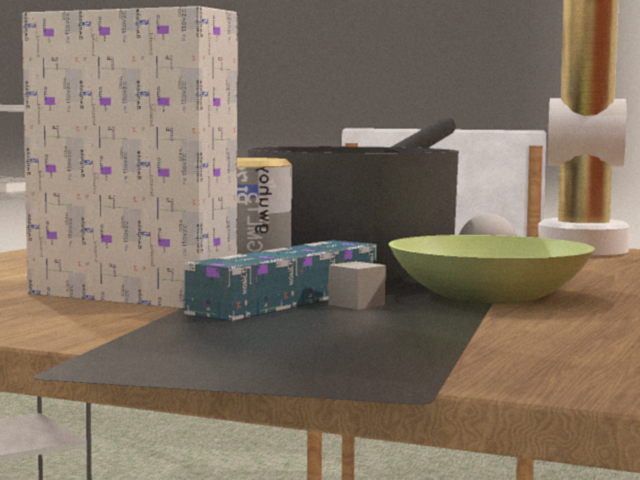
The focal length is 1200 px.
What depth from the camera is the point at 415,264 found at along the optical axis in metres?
0.952

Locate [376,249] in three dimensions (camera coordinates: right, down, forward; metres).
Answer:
(0.048, 0.008, 1.024)

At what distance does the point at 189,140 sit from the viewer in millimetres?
903

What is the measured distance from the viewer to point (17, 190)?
2.450 m

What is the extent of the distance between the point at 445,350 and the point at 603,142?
1.841 feet

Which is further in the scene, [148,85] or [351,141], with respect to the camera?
[351,141]

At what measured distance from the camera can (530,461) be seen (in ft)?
6.983

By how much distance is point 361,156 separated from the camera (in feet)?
3.428

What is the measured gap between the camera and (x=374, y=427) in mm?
667

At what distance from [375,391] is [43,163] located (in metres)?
0.425

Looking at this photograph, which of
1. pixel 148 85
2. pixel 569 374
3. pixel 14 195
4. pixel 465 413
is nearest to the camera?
pixel 465 413

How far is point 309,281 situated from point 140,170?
0.157 metres

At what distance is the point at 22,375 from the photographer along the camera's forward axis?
76.4 cm

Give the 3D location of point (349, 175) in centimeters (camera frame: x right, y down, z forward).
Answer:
(2.6, -5.6, 104.7)

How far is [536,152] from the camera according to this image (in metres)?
2.439

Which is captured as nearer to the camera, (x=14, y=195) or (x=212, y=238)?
(x=212, y=238)

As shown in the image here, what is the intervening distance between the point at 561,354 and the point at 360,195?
1.083 feet

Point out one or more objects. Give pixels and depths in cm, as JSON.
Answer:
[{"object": "bowl", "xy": [491, 271], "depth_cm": 91.8}]
